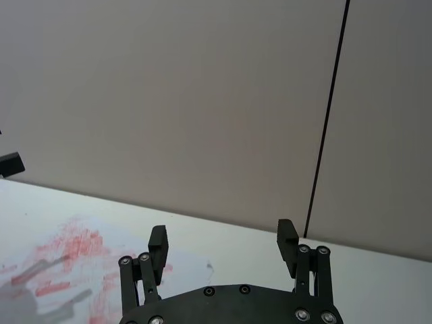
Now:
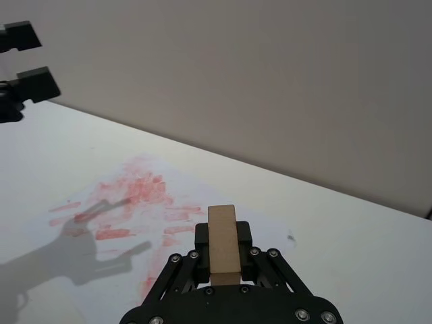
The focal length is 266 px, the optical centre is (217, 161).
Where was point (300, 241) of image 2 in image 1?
[217, 268]
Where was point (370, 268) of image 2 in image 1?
[268, 278]
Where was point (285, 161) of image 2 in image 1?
[204, 208]
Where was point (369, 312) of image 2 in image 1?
hidden
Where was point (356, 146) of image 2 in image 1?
[251, 190]
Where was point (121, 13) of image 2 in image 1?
[58, 96]
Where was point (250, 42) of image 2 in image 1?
[167, 119]
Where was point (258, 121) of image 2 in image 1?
[179, 178]
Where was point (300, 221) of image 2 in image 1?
[217, 253]
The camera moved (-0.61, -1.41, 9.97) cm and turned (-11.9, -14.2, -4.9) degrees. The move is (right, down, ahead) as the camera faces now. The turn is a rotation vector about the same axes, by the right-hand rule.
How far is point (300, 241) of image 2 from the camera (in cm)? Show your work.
Same point in image 1: (217, 268)
Lens distortion: small
Without the rotation = (217, 268) rotated by (11.9, 14.2, 4.9) degrees = (276, 212)
Parallax in y = 212 - 241 = -29 px
Pixels from centre = 212 - 161 = 51 px
Depth = (focal length * move down - pixels from centre * move ahead) / parallax = (266 * (-1.41) - 51 * 9.97) / (-29) = (-375.06 - 508.47) / (-29) = -883.53 / (-29) = 30.5 cm
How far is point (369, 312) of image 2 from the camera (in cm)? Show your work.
Same point in image 1: hidden, so can't triangulate
Estimated depth: about 24.6 cm
